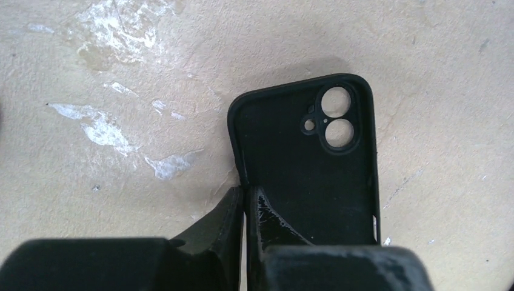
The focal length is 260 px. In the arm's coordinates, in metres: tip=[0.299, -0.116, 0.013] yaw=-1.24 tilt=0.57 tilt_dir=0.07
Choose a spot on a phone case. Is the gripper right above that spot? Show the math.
Phone case: pixel (306, 157)
Where the gripper would land: (246, 188)
Error right in the image ≈ 0.035 m
Error up in the image ≈ 0.018 m
Image right, in the arm's axes = (cos(yaw), sin(yaw)) = (cos(-1.24), sin(-1.24)) = (0.325, -0.946)
Image up, in the arm's axes = (-sin(yaw), cos(yaw)) = (0.946, 0.325)
Move = error right * image right + error up * image up = 0.035 * (0.325, -0.946) + 0.018 * (0.946, 0.325) = (0.028, -0.027) m
Target = tip + move = (0.299, -0.116) + (0.028, -0.027) = (0.327, -0.143) m
Distance to move = sqrt(0.028^2 + (-0.027)^2) = 0.039 m
Lined up (within 0.02 m)? 0.039 >= 0.02, so no
